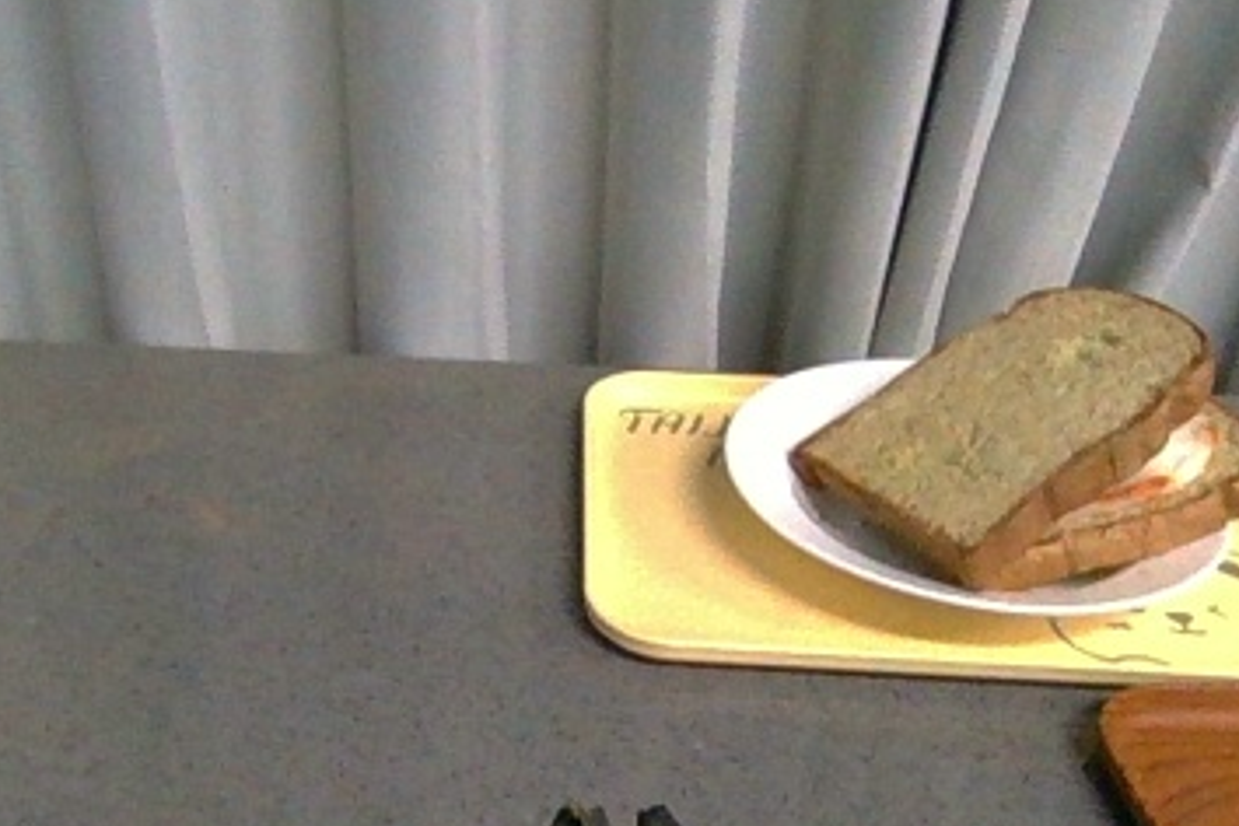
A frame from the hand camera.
Operator: Tell me if the yellow tray at (687, 582) is up or down from the plate at (799, 400) in this photo.
Robot: down
Operator: Moving the top slice toward the plate at (799, 400): is that a move to the left or to the right in this view?
Robot: left
Operator: Determine whether the top slice is down or up from the yellow tray at (687, 582) in the image.
Robot: up
Operator: The yellow tray at (687, 582) stays put; if you carried the top slice there, would you move it right or left across the image?
Robot: left
